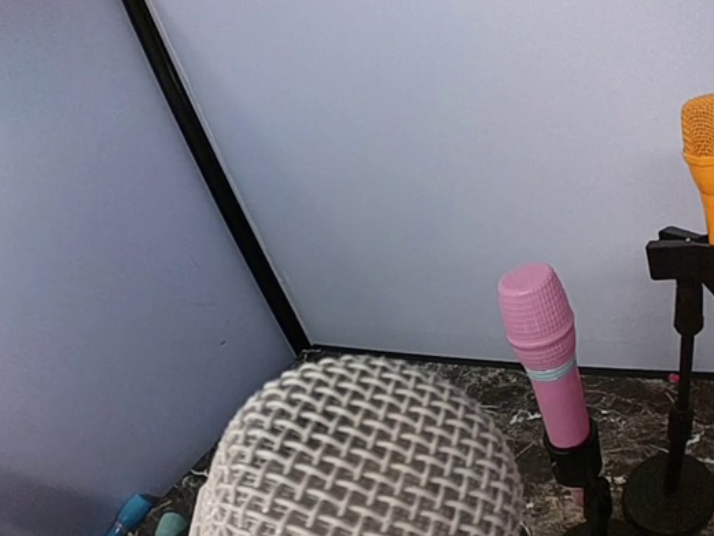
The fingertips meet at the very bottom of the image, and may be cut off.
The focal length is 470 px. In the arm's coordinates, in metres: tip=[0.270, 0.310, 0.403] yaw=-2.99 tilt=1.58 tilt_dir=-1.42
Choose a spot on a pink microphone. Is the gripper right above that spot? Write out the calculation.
Pink microphone: pixel (533, 301)
Where the gripper would land: (350, 523)
Gap right in the image ≈ 0.088 m
Gap up in the image ≈ 0.165 m
Image right, in the arm's axes = (cos(yaw), sin(yaw)) = (cos(-2.99), sin(-2.99)) = (-0.989, -0.151)
Image up, in the arm's axes = (-sin(yaw), cos(yaw)) = (0.151, -0.989)
Move = gap right × image right + gap up × image up = 0.088 × (-0.989, -0.151) + 0.165 × (0.151, -0.989) = (-0.062, -0.176) m
Goal = tip + move = (0.270, 0.310) + (-0.062, -0.176) = (0.208, 0.134) m
Distance to move = √((-0.062)² + (-0.176)²) = 0.187 m
Lined up (within 0.02 m)? 0.187 ≥ 0.02, so no
